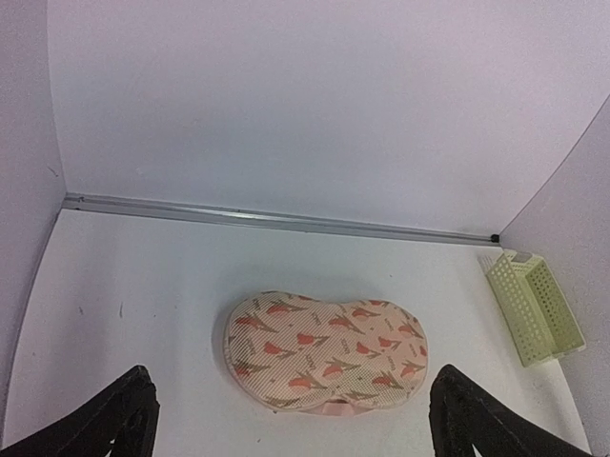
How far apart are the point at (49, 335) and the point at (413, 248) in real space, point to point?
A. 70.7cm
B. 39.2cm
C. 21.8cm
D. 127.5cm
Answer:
A
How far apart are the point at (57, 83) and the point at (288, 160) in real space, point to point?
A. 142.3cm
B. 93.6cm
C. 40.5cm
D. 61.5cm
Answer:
C
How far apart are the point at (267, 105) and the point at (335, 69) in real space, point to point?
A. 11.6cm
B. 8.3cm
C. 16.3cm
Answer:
A
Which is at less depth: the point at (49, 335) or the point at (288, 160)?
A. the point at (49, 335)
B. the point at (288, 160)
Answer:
A
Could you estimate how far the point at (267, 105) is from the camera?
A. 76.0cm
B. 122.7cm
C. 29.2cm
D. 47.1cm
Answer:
D
